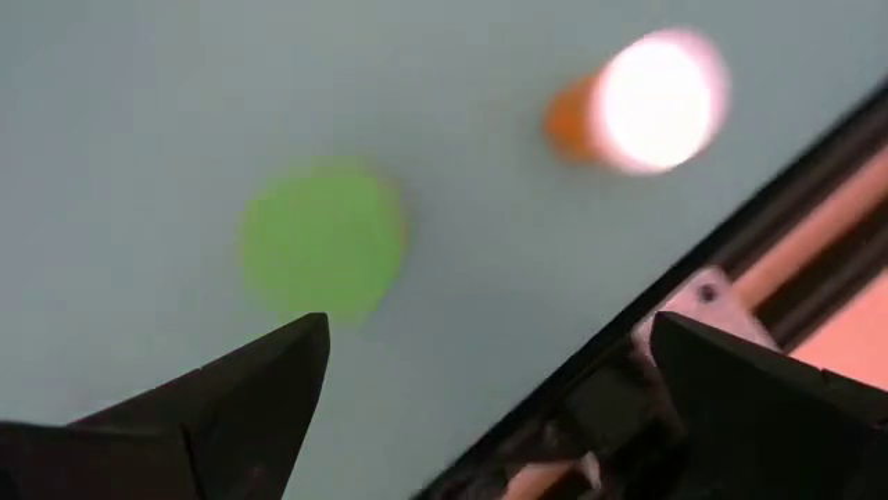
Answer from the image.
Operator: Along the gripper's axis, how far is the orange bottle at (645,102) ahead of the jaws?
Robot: around 0.067 metres
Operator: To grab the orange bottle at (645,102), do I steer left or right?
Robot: right
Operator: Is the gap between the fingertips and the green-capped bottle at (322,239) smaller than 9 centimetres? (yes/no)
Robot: no
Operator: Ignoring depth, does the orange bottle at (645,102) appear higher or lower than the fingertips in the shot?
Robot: higher
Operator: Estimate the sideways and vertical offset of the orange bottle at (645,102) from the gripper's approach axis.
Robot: right 0.058 metres and up 0.050 metres
